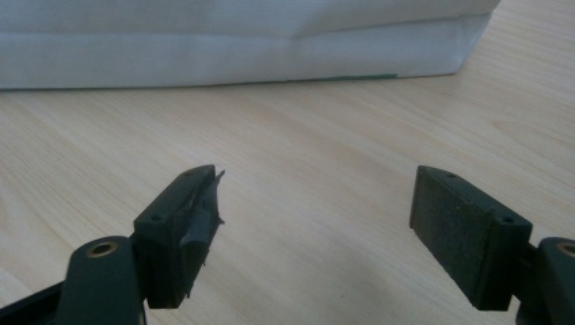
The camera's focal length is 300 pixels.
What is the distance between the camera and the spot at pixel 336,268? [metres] 0.131 metres
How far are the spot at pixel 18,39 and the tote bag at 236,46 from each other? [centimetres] 13.2 centimetres
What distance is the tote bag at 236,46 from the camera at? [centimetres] 18.0 centimetres
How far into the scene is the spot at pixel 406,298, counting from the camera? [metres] 0.125 metres
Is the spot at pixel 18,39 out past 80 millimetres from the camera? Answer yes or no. yes
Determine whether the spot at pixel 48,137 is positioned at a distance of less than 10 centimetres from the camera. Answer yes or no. no
